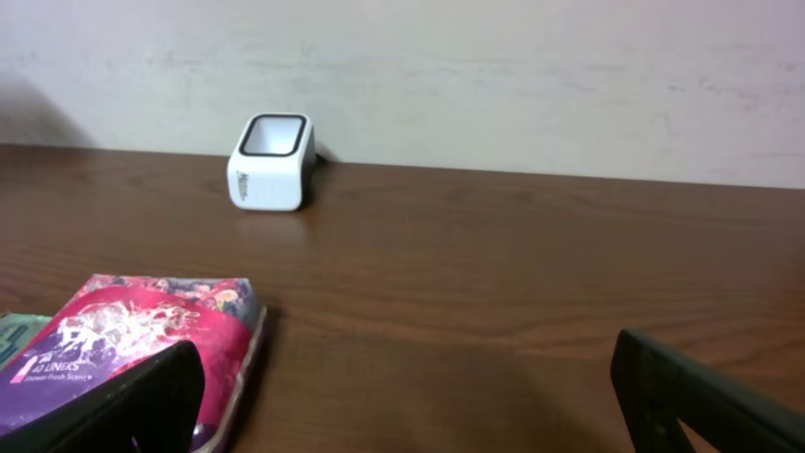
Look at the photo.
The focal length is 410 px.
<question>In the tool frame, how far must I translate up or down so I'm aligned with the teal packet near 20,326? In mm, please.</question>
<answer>Down by 110 mm.</answer>
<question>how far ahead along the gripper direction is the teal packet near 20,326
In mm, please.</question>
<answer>Roughly 152 mm.</answer>
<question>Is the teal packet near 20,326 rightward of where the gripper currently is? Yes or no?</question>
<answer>No.</answer>
